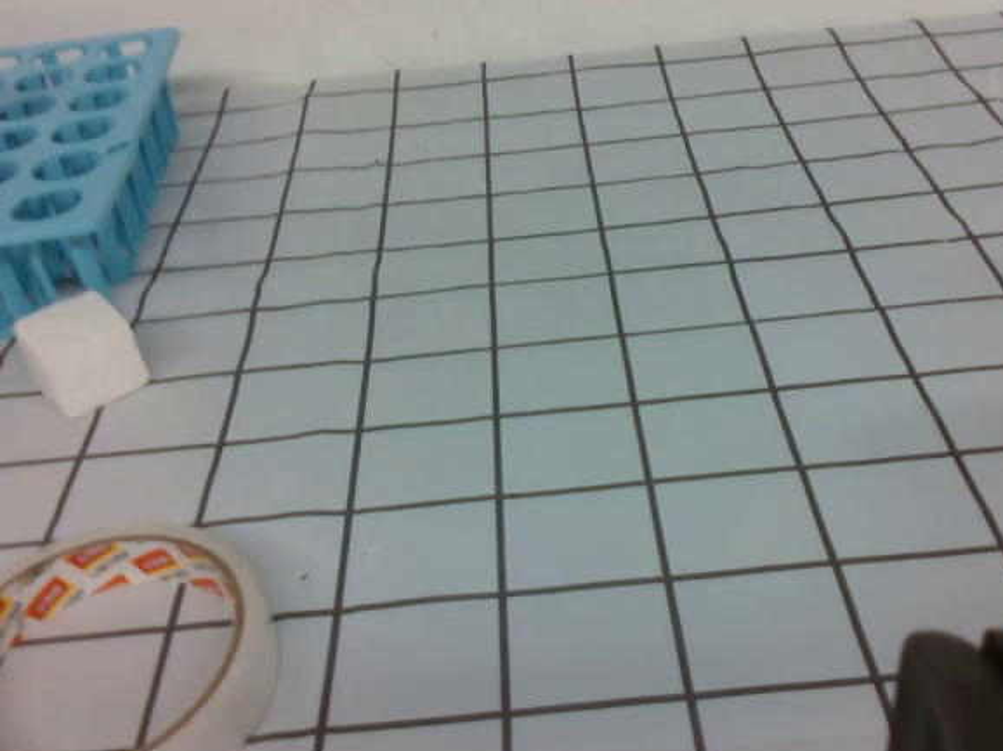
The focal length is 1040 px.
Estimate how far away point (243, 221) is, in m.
0.426
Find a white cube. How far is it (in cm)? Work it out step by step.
Location: (78, 346)
Edge pixels: (59, 302), (105, 403)
Size in pixels = √((105 - 59)² + (403 - 302)²) = 111 px
True size ≈ 3.6 cm
Distance = focal length · true size / size in pixels = 1040 · 3.6 / 111 = 33.7 cm
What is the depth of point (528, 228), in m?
0.409
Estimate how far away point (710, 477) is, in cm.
30.4
